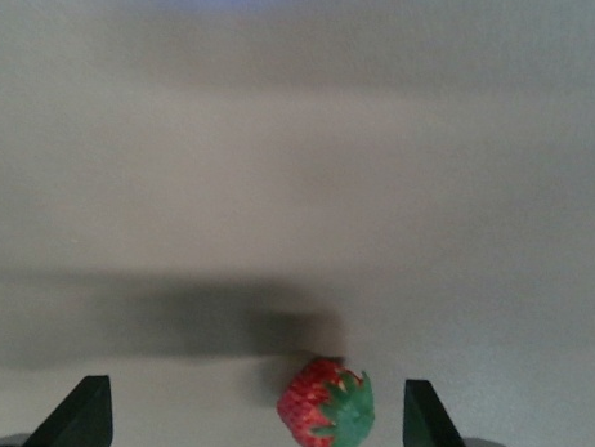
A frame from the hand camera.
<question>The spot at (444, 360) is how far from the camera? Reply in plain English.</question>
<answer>Around 19.6 cm.</answer>
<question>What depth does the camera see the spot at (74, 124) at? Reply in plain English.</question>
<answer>13.6 cm.</answer>
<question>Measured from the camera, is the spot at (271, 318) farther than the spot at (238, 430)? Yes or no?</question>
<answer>No.</answer>
